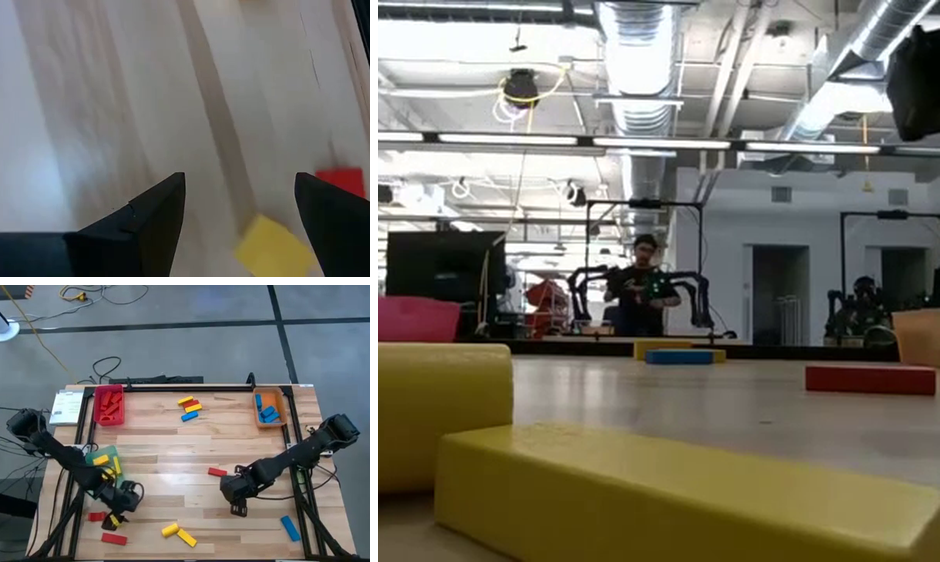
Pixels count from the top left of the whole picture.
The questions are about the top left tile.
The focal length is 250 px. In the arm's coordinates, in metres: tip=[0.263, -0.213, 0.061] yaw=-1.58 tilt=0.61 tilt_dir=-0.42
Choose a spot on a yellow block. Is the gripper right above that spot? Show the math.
Yellow block: pixel (272, 248)
Going straight down, the gripper lands at: (210, 187)
Gap right in the image ≈ 0.026 m
Gap up in the image ≈ -0.033 m
Image right, in the arm's axes = (cos(yaw), sin(yaw)) = (cos(-1.58), sin(-1.58)) = (-0.009, -1.000)
Image up, in the arm's axes = (-sin(yaw), cos(yaw)) = (1.000, -0.009)
Move = gap right × image right + gap up × image up = 0.026 × (-0.009, -1.000) + (-0.033) × (1.000, -0.009) = (-0.033, -0.026) m
New position = tip + move = (0.263, -0.213) + (-0.033, -0.026) = (0.230, -0.239) m
Distance to move = √((-0.033)² + (-0.026)²) = 0.042 m
Lined up (within 0.02 m)? 0.042 ≥ 0.02, so no
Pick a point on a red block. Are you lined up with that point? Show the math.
Red block: pixel (342, 181)
Going straight down, the gripper lands at: (210, 187)
Gap right in the image ≈ 0.092 m
Gap up in the image ≈ 0.003 m
Image right, in the arm's axes = (cos(yaw), sin(yaw)) = (cos(-1.58), sin(-1.58)) = (-0.009, -1.000)
Image up, in the arm's axes = (-sin(yaw), cos(yaw)) = (1.000, -0.009)
Move = gap right × image right + gap up × image up = 0.092 × (-0.009, -1.000) + 0.003 × (1.000, -0.009) = (0.002, -0.092) m
New position = tip + move = (0.263, -0.213) + (0.002, -0.092) = (0.265, -0.305) m
Distance to move = √(0.002² + (-0.092)²) = 0.092 m
Lined up (within 0.02 m)? 0.092 ≥ 0.02, so no
